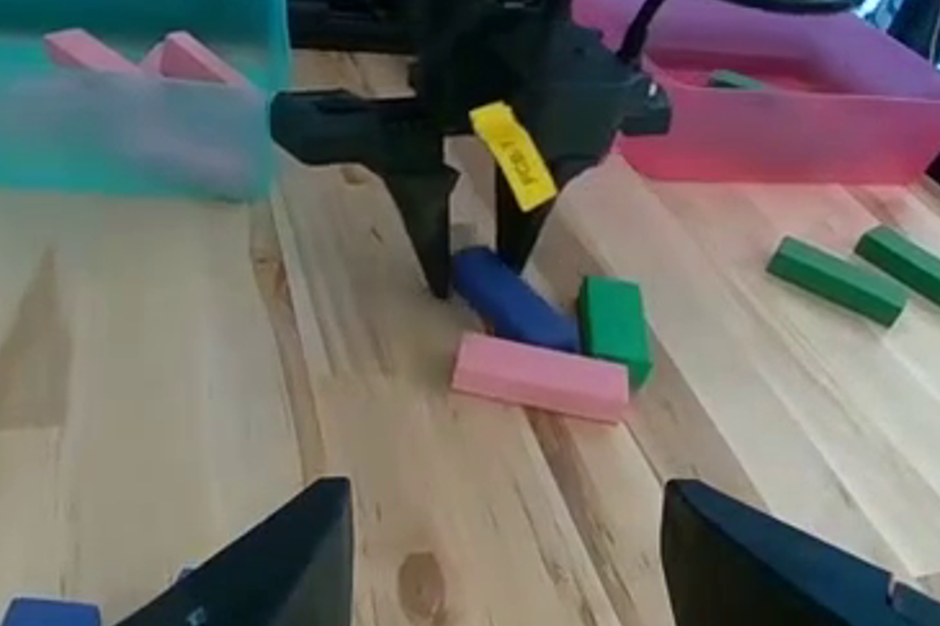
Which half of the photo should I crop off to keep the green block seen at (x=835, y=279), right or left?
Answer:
Left
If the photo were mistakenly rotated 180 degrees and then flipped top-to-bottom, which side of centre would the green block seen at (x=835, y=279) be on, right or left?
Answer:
Left
